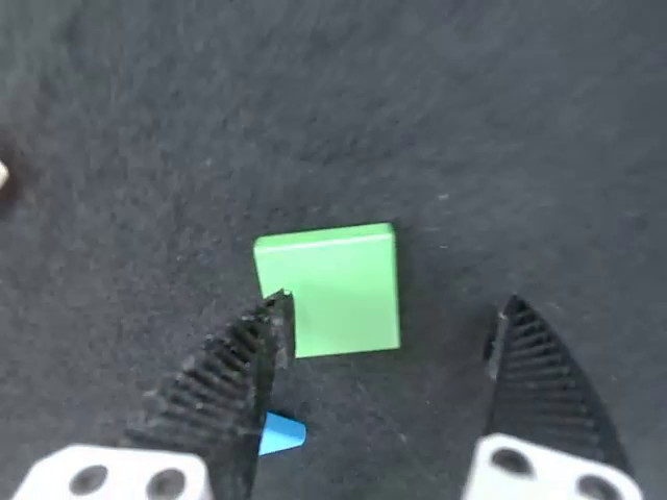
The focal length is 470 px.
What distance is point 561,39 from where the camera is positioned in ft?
0.362

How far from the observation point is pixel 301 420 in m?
0.157

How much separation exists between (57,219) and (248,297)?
0.054 metres

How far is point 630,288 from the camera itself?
0.139m

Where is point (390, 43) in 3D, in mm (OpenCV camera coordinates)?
(14, -46, 110)

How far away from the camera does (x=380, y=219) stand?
5.02 inches

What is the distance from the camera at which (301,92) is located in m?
0.113

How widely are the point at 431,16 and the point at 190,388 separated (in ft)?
0.314

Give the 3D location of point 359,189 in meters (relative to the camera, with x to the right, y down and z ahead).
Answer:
(0.008, -0.014, 0.124)

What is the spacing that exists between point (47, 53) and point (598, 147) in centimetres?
13.5

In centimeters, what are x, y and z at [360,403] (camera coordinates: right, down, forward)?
(1.1, 5.3, 15.5)

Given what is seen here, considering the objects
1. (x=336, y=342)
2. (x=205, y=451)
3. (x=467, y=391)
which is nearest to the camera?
(x=205, y=451)

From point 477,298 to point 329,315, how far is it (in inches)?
1.76

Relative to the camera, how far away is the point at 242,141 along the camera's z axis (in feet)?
0.387

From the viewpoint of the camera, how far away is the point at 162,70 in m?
0.111

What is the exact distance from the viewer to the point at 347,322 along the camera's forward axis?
12.9 cm

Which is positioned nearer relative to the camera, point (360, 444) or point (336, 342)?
point (336, 342)

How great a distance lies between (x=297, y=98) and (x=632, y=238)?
3.91 inches

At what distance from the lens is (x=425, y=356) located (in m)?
0.147

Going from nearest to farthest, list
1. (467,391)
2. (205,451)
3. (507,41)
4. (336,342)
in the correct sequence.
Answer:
(205,451) → (507,41) → (336,342) → (467,391)

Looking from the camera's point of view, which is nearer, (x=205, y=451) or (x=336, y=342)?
(x=205, y=451)
